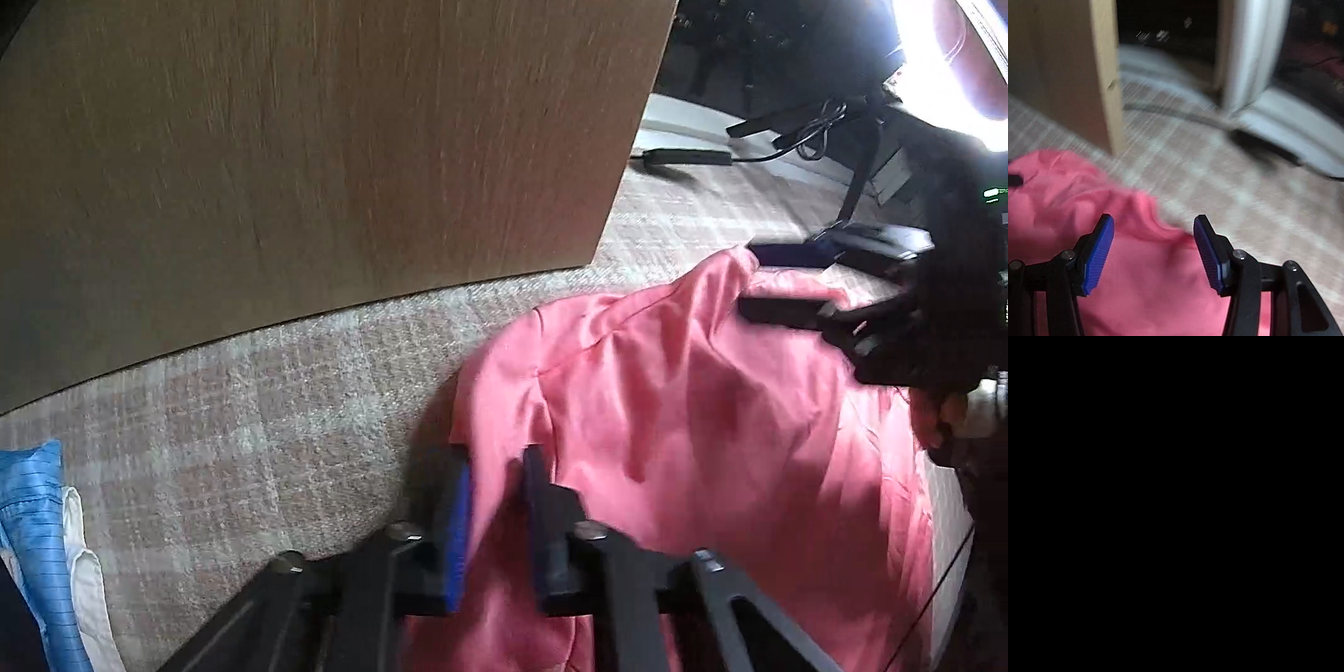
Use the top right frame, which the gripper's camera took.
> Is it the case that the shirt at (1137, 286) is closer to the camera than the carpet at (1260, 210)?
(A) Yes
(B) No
A
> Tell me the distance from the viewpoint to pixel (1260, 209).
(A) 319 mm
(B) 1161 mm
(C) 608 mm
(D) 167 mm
D
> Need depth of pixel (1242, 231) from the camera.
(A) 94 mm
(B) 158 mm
B
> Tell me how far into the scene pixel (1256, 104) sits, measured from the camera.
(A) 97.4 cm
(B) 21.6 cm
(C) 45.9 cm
B
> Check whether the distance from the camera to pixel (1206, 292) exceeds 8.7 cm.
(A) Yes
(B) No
A
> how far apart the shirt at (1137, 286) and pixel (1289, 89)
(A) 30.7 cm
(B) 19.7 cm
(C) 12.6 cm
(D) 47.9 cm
A
